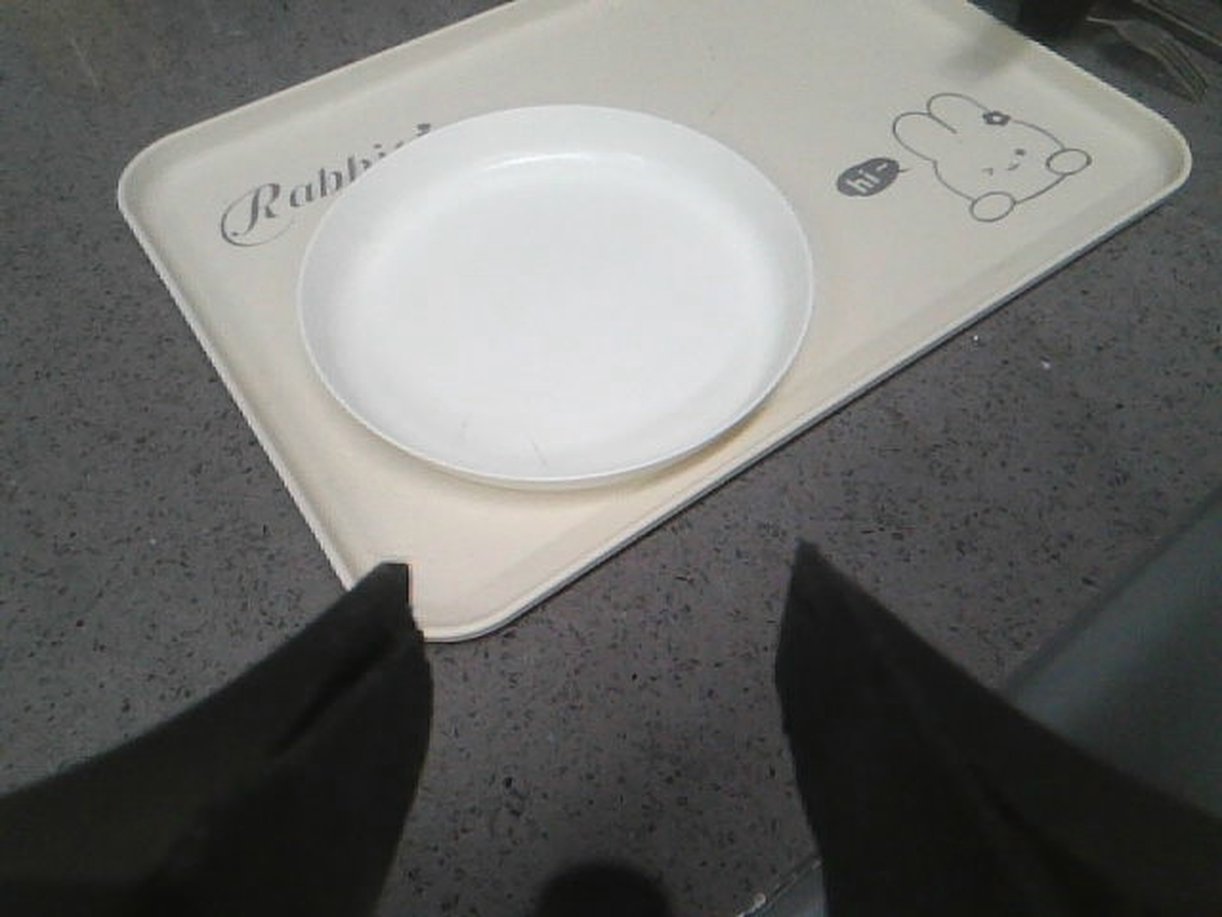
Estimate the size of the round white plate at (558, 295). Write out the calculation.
Physical size ≈ 18.2 cm
Edges: (298, 295), (812, 295)
Apparent size = 812 - 298 = 514 px
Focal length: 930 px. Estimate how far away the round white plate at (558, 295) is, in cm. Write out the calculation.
Depth = focal length * physical size / apparent size = 930 * 18.2 / 514 = 32.9 cm
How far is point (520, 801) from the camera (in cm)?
25.1
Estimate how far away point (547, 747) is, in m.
0.259
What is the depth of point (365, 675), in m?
0.094
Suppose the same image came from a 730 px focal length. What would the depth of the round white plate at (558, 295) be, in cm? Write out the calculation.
Depth = focal length * physical size / apparent size = 730 * 18.2 / 514 = 25.8 cm
